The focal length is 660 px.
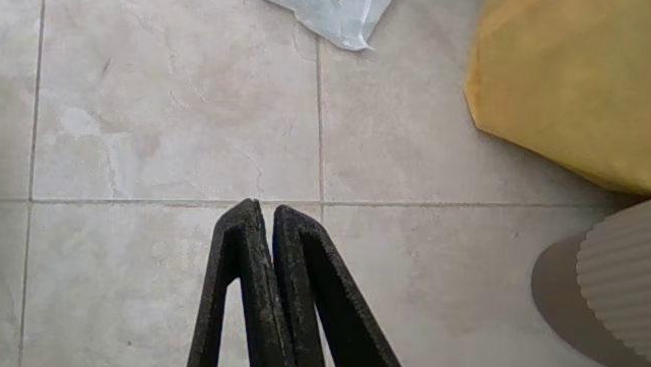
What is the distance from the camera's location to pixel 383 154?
2.325 ft

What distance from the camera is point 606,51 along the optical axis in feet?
1.88

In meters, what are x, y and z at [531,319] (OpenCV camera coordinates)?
(0.201, 0.138, 0.684)

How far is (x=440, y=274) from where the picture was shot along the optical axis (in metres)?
0.68

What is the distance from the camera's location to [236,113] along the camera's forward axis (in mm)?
698

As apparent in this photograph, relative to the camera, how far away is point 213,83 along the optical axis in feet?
2.31

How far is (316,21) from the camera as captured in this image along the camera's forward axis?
721 mm

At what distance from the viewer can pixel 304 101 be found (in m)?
0.71

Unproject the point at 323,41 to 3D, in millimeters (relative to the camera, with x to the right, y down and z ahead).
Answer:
(-7, -150, 732)

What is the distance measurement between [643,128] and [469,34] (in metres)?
0.23

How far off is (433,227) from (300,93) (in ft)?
0.65

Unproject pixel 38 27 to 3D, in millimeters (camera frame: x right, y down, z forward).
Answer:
(-315, -171, 697)

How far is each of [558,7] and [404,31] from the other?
185mm

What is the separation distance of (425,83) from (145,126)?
29.9 cm

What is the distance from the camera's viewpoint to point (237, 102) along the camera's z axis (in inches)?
27.61

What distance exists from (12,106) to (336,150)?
1.139ft

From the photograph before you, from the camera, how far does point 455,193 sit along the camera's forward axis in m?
0.71

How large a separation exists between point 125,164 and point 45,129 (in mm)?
95
